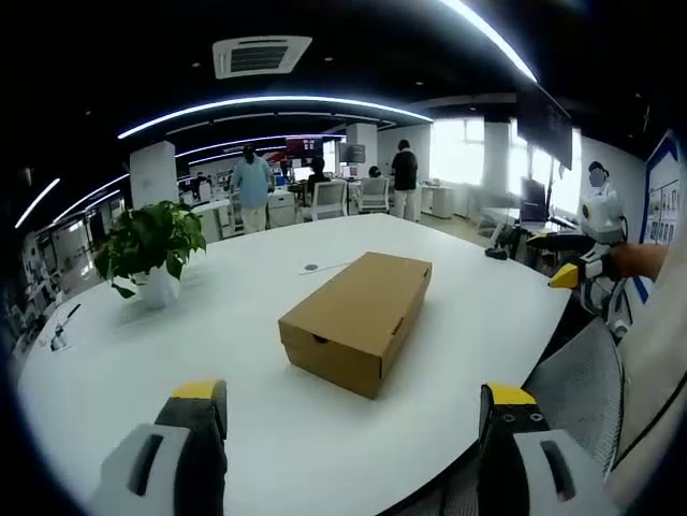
Give me the depth of the spot at (x=304, y=219). Spell it out. Answer: Two hundred seventy-six centimetres
Give me the depth of the spot at (x=449, y=175). Spell it out. Answer: Four hundred forty-three centimetres
Give me the depth of the spot at (x=330, y=140). Spell it out. Answer: Five hundred seventy-four centimetres
Give me the depth of the spot at (x=443, y=247). Spell it out. Answer: Eighty-three centimetres
Give me the depth of the spot at (x=229, y=156). Spell it out. Answer: Four hundred eighty-nine centimetres
Give me the depth of the spot at (x=193, y=317). Spell it out. Answer: Forty-five centimetres
